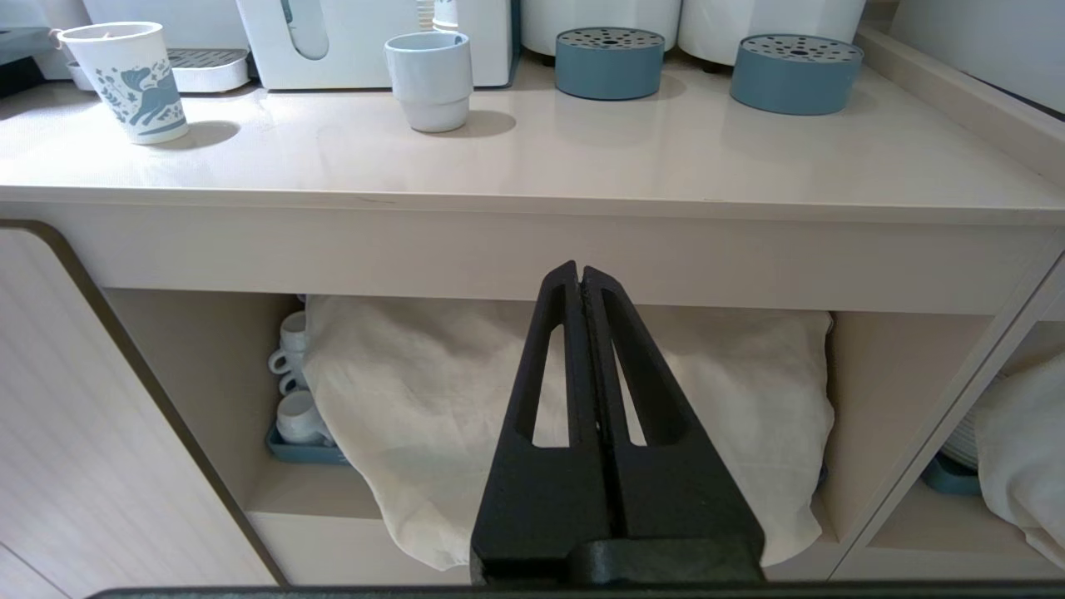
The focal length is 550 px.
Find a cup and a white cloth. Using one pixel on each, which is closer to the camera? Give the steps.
Cup: at (430, 65), depth: about 46.2 cm
White cloth: at (412, 358), depth: about 72.1 cm
Depths: 46.2 < 72.1
Closer: cup
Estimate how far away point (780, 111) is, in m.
0.542
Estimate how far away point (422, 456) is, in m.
0.731
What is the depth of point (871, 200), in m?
0.399
